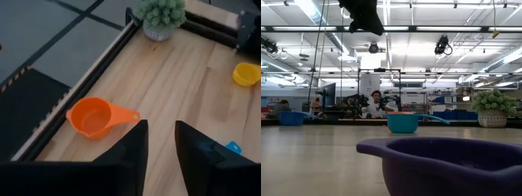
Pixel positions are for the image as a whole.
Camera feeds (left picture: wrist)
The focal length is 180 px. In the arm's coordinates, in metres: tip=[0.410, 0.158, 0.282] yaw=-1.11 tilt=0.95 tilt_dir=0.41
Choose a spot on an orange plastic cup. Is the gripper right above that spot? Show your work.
Orange plastic cup: pixel (94, 116)
Where the gripper would land: (145, 190)
Error right in the picture: about -0.120 m
Error up in the picture: about 0.150 m
Picture right, in the arm's axes = (cos(yaw), sin(yaw)) = (cos(-1.11), sin(-1.11)) = (0.445, -0.896)
Picture up, in the arm's axes = (-sin(yaw), cos(yaw)) = (0.896, 0.445)
Move = error right * picture right + error up * picture up = -0.120 * (0.445, -0.896) + 0.150 * (0.896, 0.445) = (0.081, 0.174) m
Target = tip + move = (0.410, 0.158) + (0.081, 0.174) = (0.491, 0.332) m
Length of the move = sqrt(0.081^2 + 0.174^2) = 0.192 m
Lined up (within 0.02 m)? 0.192 >= 0.02, so no
